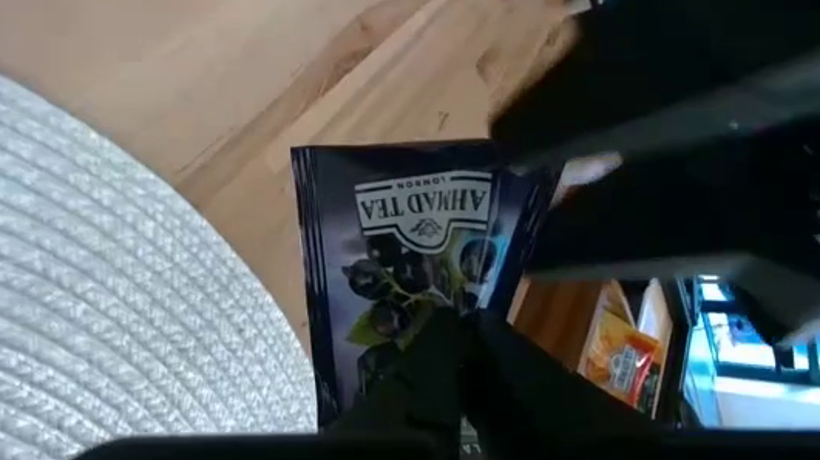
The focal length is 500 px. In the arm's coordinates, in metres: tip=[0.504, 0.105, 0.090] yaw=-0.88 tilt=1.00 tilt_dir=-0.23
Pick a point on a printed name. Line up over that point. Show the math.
Printed name: at (423, 202)
Where the gripper would land: (240, 328)
Offset right in the picture ≈ -0.011 m (as if seen from straight overhead; perspective puts the point's pixel right of the landing spot)
Offset up in the picture ≈ 0.026 m
Picture right, in the arm's axes = (cos(yaw), sin(yaw)) = (cos(-0.88), sin(-0.88)) = (0.637, -0.771)
Picture up, in the arm's axes = (-sin(yaw), cos(yaw)) = (0.771, 0.637)
Move = offset right × picture right + offset up × picture up = -0.011 × (0.637, -0.771) + 0.026 × (0.771, 0.637) = (0.013, 0.025) m
Target = tip + move = (0.504, 0.105) + (0.013, 0.025) = (0.517, 0.130) m
Length of the move = √(0.013² + 0.025²) = 0.028 m
Lined up already (within 0.02 m)? 0.028 ≥ 0.02, so no
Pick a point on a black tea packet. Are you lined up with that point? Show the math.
Black tea packet: at (400, 241)
Where the gripper would land: (240, 328)
Offset right in the picture ≈ -0.012 m (as if seen from straight overhead; perspective puts the point's pixel right of the landing spot)
Offset up in the picture ≈ 0.019 m
Picture right, in the arm's axes = (cos(yaw), sin(yaw)) = (cos(-0.88), sin(-0.88)) = (0.637, -0.771)
Picture up, in the arm's axes = (-sin(yaw), cos(yaw)) = (0.771, 0.637)
Move = offset right × picture right + offset up × picture up = -0.012 × (0.637, -0.771) + 0.019 × (0.771, 0.637) = (0.007, 0.021) m
Target = tip + move = (0.504, 0.105) + (0.007, 0.021) = (0.511, 0.126) m
Length of the move = √(0.007² + 0.021²) = 0.022 m
Lined up (within 0.02 m)? 0.022 ≥ 0.02, so no
